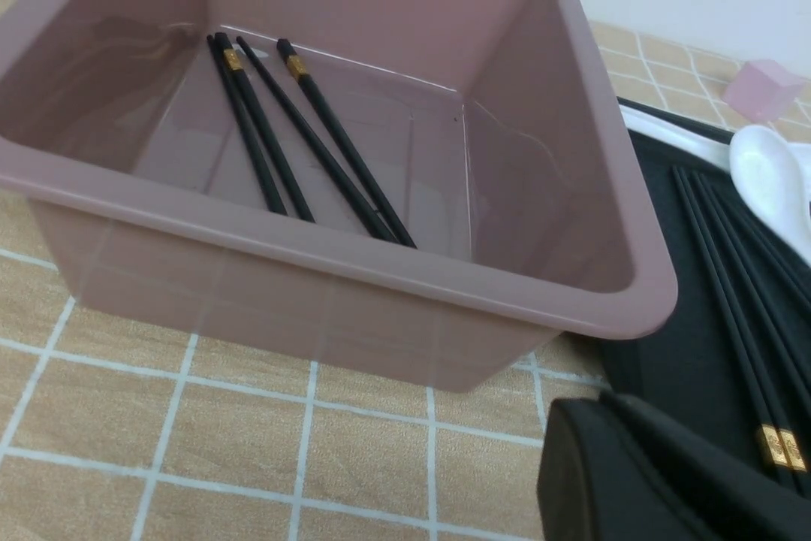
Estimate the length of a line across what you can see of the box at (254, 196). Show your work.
Real size ≈ 20.7 cm
Endpoints: (24, 196), (648, 196)
Apparent size = 648 - 24 = 624 px
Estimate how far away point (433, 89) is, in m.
0.44
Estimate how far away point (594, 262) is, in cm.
24.3
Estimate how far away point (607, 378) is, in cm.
29.7
